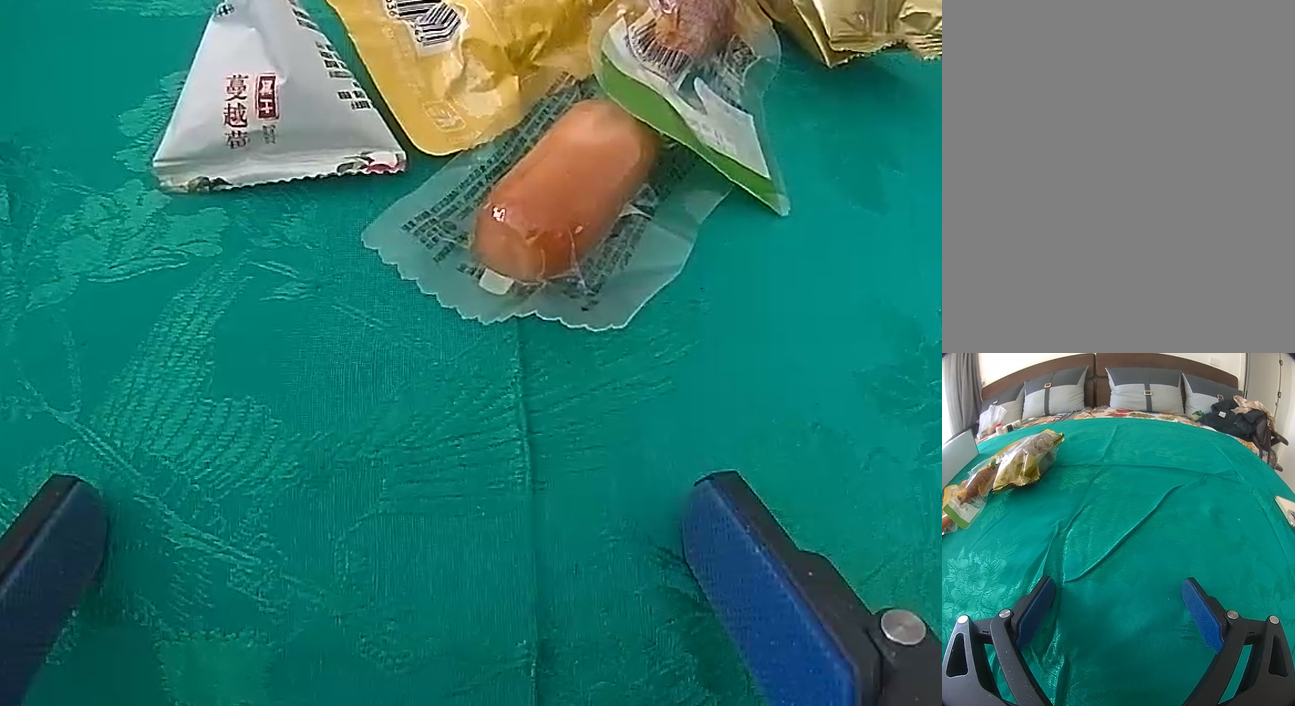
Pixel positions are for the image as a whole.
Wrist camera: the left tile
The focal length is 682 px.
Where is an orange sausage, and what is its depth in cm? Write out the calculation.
Location: (563, 190)
Opposite edges: (518, 162), (603, 239)
Size in pixels = √((603 - 518)² + (239 - 162)²) = 115 px
Actual size ≈ 2.4 cm
Distance = focal length × actual size / size in pixels = 682 × 2.4 / 115 = 14.2 cm
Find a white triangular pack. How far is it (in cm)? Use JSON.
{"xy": [264, 91], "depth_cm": 14.3}
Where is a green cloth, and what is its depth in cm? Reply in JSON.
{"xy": [337, 411], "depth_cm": 12.4}
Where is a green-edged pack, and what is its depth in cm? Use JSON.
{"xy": [691, 25], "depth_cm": 15.8}
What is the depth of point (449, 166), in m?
0.16
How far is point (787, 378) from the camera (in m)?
0.12
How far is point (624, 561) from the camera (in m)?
0.10
